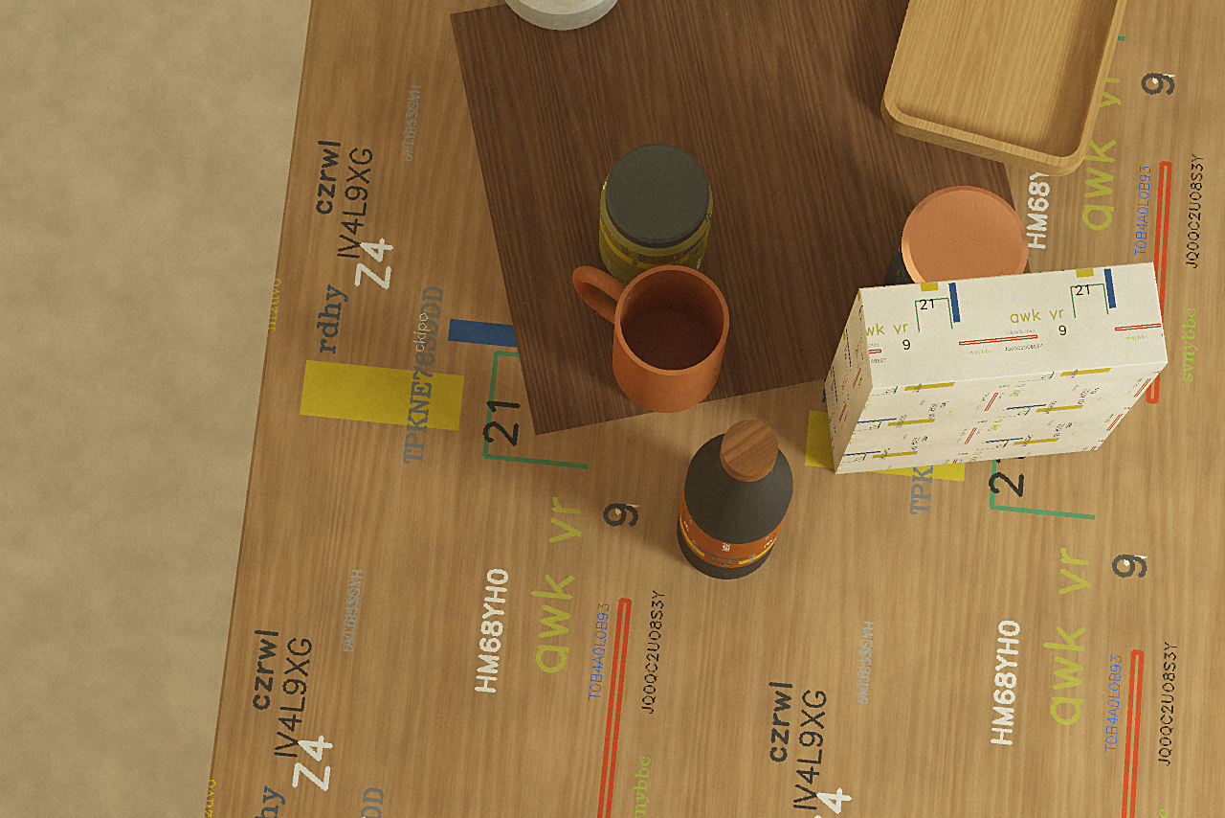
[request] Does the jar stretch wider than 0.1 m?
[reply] no
